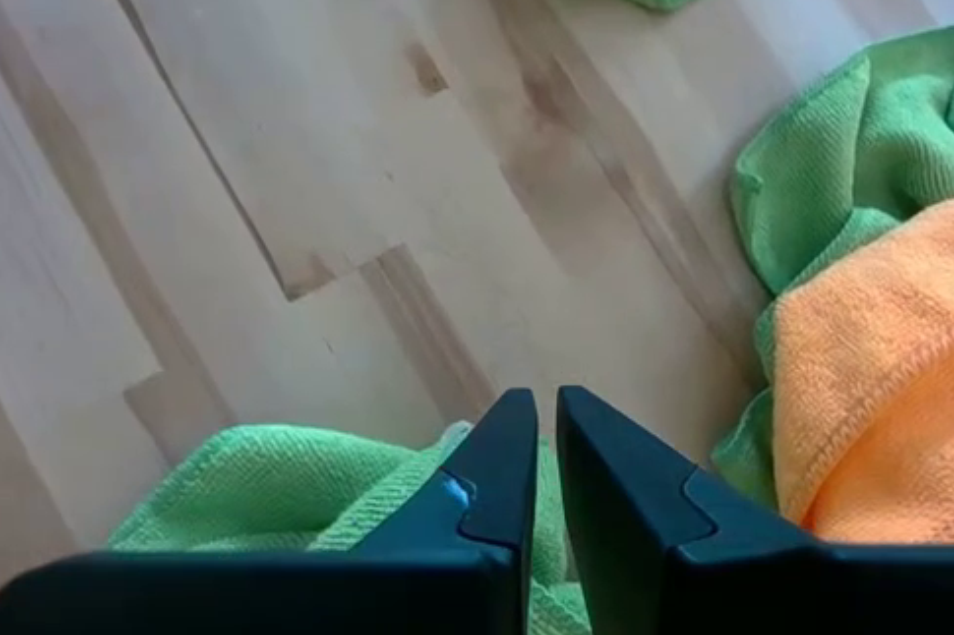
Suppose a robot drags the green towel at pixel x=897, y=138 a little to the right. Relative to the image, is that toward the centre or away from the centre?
away from the centre

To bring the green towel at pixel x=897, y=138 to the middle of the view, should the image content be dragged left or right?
left

